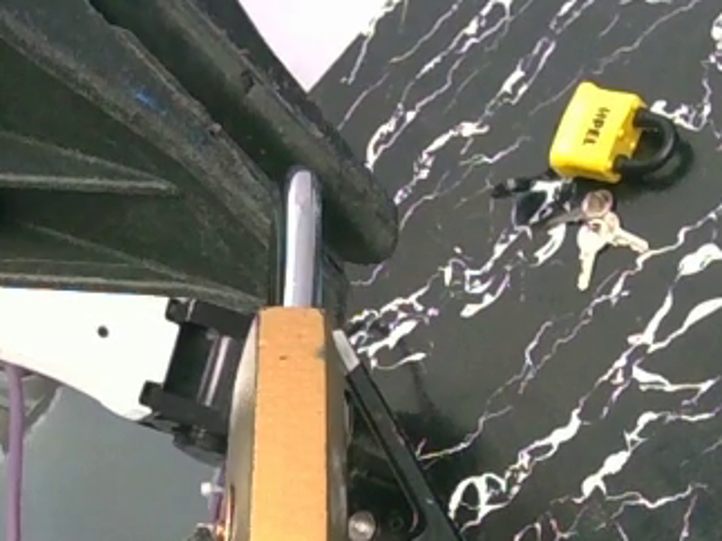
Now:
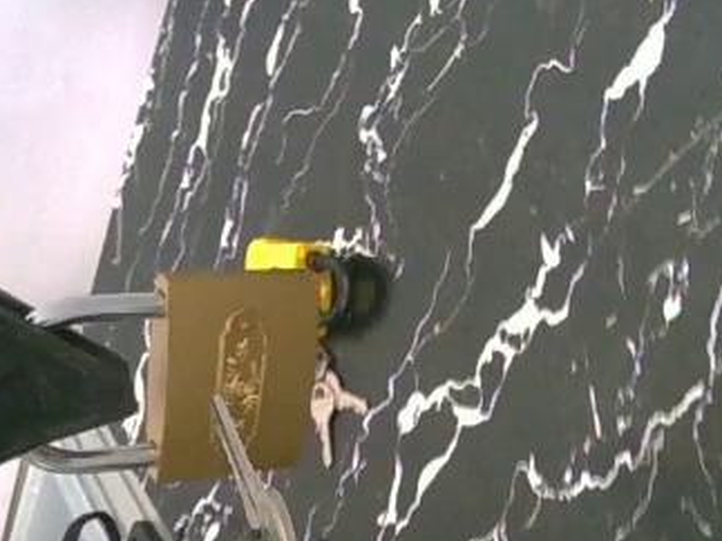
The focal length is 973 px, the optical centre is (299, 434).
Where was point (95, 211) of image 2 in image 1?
[330, 32]
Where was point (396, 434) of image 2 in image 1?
[675, 274]
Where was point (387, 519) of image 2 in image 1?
[641, 340]
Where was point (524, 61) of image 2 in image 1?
out of view
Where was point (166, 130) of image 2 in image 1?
out of view
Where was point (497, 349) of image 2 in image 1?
out of view
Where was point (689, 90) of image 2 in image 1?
out of view
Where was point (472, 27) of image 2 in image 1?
out of view
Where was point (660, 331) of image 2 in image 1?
out of view
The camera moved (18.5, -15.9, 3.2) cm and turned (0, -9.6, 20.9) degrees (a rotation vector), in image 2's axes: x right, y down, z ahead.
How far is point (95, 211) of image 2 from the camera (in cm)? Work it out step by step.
Same point in image 1: (330, 32)
Lens distortion: small
With the camera's turn undone = (330, 32) rotated by (0, 9.6, -20.9) degrees = (344, 15)
Shift in x = 344 - 95 = 249 px
Pixels from centre = 344 - 299 = 45 px
Depth = (focal length · move right - pixels from centre · move ahead) / shift = (973 · 18.5 - 45 · 3.2) / 249 = (18000.5 - 144) / 249 = 17856.5 / 249 = 71.7 cm
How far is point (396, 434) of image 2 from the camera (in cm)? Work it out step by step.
Same point in image 1: (675, 274)
Lens distortion: small
With the camera's turn undone = (675, 274) rotated by (0, 9.6, -20.9) degrees = (782, 97)
Shift in x = 782 - 396 = 386 px
Pixels from centre = 782 - 299 = 483 px
Depth = (focal length · move right - pixels from centre · move ahead) / shift = (973 · 18.5 - 483 · 3.2) / 386 = (18000.5 - 1545.6) / 386 = 16454.9 / 386 = 42.6 cm
